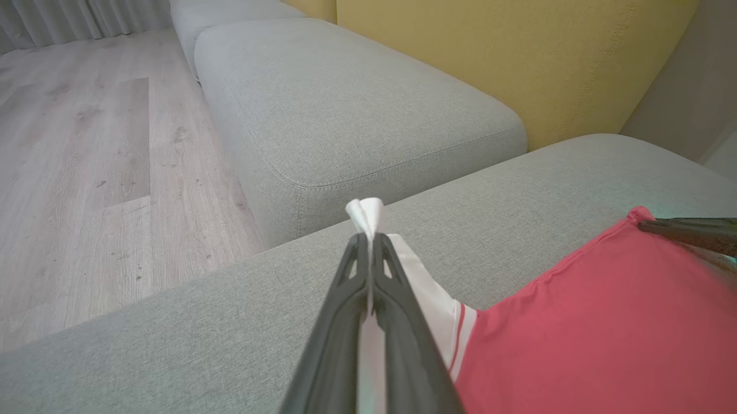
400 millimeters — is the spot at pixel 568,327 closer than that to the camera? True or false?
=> true
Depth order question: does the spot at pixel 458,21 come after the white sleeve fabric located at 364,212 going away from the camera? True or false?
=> true
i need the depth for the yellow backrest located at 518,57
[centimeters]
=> 60.6 centimeters
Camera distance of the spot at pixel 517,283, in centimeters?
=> 23.8 centimeters
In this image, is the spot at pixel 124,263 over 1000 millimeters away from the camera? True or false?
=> false
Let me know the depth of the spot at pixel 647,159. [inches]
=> 16.8 inches
